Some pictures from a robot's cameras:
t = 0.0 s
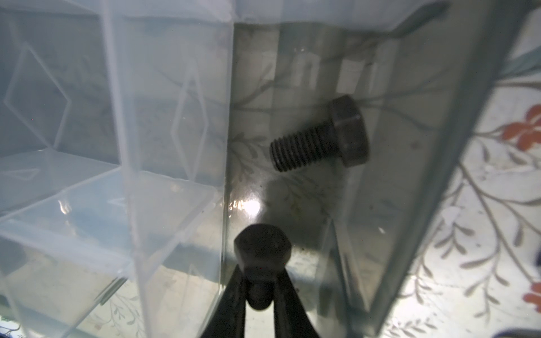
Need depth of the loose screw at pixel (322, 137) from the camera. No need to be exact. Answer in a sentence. From where the picture was taken, the loose screw at pixel (322, 137) is about 7 cm away.
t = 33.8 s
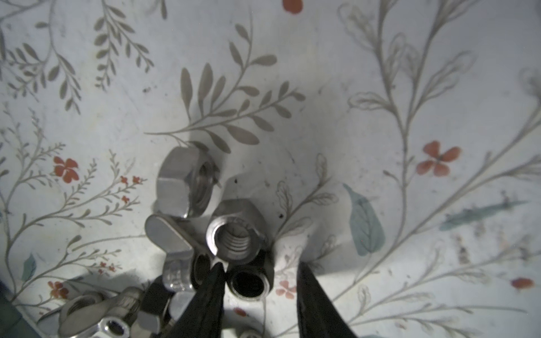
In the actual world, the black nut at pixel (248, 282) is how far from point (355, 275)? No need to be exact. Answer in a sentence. The vector from the black nut at pixel (248, 282) to point (355, 275) has a length of 5 cm.
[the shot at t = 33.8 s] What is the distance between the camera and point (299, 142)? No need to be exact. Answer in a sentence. The range from the camera to point (299, 142) is 8 cm.
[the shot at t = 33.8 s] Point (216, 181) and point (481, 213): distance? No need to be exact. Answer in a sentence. The 3D distance between point (216, 181) and point (481, 213) comes to 11 cm.
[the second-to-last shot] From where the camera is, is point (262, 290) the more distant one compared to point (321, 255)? no
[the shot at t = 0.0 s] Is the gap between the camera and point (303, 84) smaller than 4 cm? no
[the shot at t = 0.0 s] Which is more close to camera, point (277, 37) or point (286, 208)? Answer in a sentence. Comparing how far point (277, 37) and point (286, 208) are from the camera, the nearer is point (277, 37).
